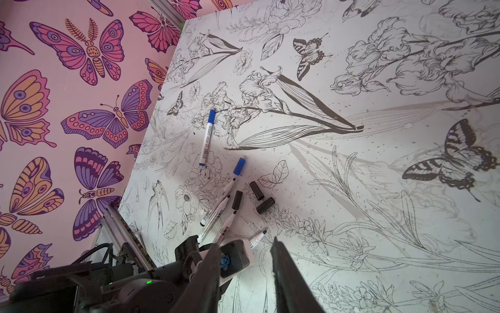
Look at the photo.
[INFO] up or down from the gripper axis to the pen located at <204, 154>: down
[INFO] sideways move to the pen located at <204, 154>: 9.7 cm to the left
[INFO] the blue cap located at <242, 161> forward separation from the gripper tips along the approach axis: 25.9 cm
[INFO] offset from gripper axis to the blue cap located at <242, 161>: 0.2 cm to the left, then 9.4 cm down
